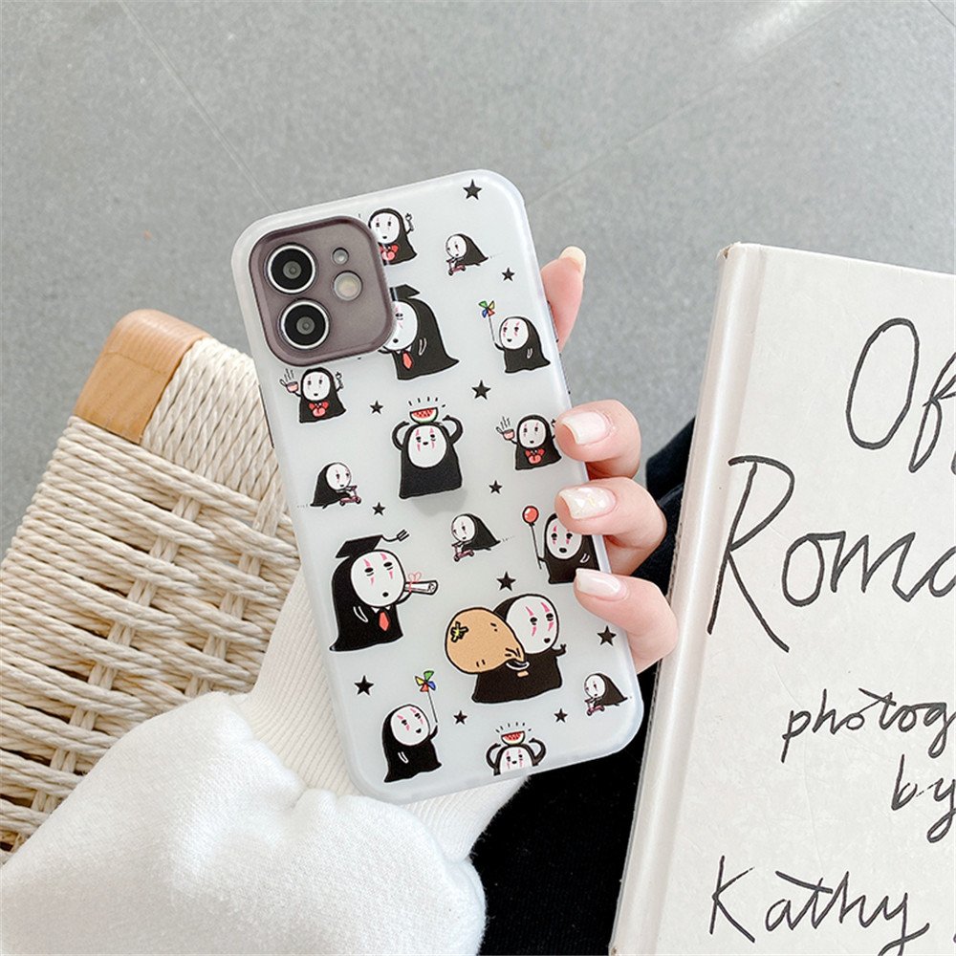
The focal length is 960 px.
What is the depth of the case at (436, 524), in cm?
24.0
